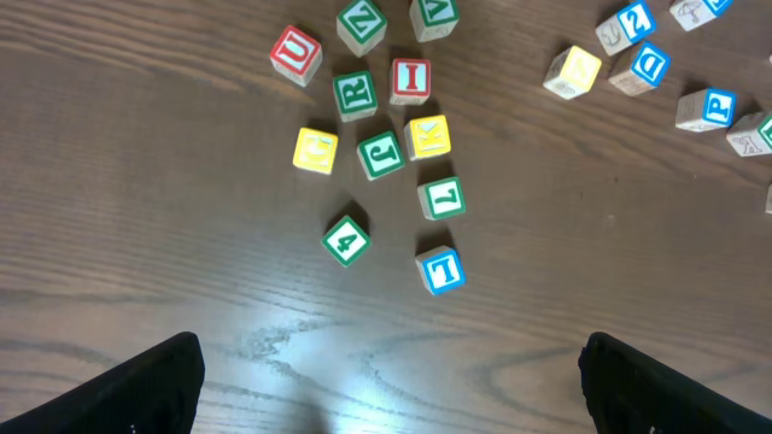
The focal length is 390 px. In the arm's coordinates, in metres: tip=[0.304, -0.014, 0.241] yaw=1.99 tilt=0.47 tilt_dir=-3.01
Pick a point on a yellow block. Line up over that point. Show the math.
Yellow block: pixel (315, 148)
Spot straight below the gripper: (347, 256)
Error right in the picture ≈ -0.027 m
Error up in the picture ≈ 0.085 m
Picture right, in the arm's axes = (cos(yaw), sin(yaw)) = (cos(1.99), sin(1.99)) = (-0.407, 0.913)
Picture up, in the arm's axes = (-sin(yaw), cos(yaw)) = (-0.913, -0.407)
Move = error right × picture right + error up × picture up = -0.027 × (-0.407, 0.913) + 0.085 × (-0.913, -0.407) = (-0.067, -0.059) m
Goal = tip + move = (0.304, -0.014) + (-0.067, -0.059) = (0.237, -0.073) m
Distance to move = √((-0.067)² + (-0.059)²) = 0.089 m
Already lined up (within 0.02 m)? 0.089 ≥ 0.02, so no
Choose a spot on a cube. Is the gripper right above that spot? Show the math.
Cube: pixel (440, 269)
Spot straight below the gripper: (347, 256)
Error right in the picture ≈ 0.076 m
Error up in the picture ≈ -0.011 m
Picture right, in the arm's axes = (cos(yaw), sin(yaw)) = (cos(1.99), sin(1.99)) = (-0.407, 0.913)
Picture up, in the arm's axes = (-sin(yaw), cos(yaw)) = (-0.913, -0.407)
Move = error right × picture right + error up × picture up = 0.076 × (-0.407, 0.913) + (-0.011) × (-0.913, -0.407) = (-0.021, 0.074) m
Goal = tip + move = (0.304, -0.014) + (-0.021, 0.074) = (0.283, 0.060) m
Distance to move = √((-0.021)² + 0.074²) = 0.077 m
Lined up (within 0.02 m)? 0.077 ≥ 0.02, so no
